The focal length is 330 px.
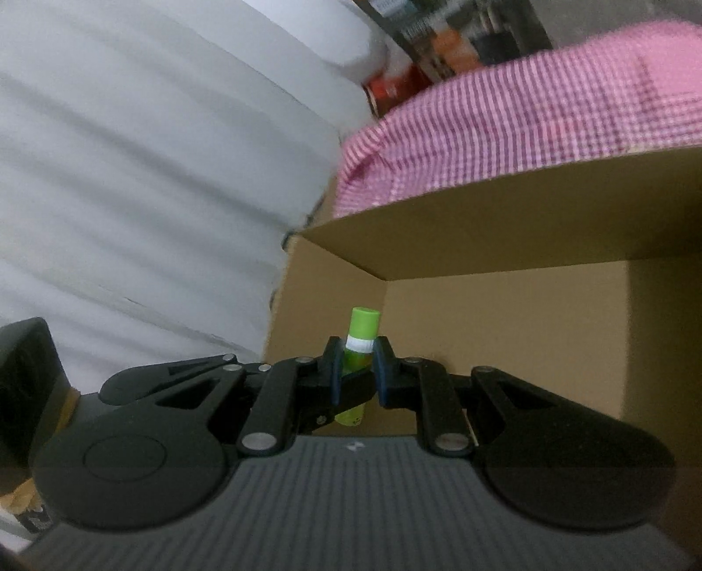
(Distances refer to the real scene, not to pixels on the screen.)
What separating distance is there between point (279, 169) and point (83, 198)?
2.408ft

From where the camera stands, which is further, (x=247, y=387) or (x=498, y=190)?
(x=498, y=190)

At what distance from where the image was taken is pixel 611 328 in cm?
17.0

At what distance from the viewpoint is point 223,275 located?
1.113 m

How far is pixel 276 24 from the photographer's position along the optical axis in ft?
2.904

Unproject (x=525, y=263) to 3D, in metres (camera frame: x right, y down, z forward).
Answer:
(0.127, -0.006, 0.225)

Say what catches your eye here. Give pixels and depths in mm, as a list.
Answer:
- box [505, 334]: 229 mm
- green bottle [364, 323]: 141 mm

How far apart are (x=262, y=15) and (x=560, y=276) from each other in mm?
1197

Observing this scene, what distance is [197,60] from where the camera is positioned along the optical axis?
3.000 feet

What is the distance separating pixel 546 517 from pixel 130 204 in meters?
1.154

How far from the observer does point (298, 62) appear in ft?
3.415

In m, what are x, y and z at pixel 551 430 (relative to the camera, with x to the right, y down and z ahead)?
(0.041, 0.034, 0.055)

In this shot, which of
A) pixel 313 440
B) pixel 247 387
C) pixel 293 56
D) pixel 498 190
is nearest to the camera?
pixel 313 440

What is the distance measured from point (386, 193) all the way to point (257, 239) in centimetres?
92.4

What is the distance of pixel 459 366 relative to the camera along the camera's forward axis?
246 millimetres

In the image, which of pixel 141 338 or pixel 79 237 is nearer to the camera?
pixel 79 237

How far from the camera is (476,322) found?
0.250m

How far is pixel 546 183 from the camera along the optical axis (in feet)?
0.478
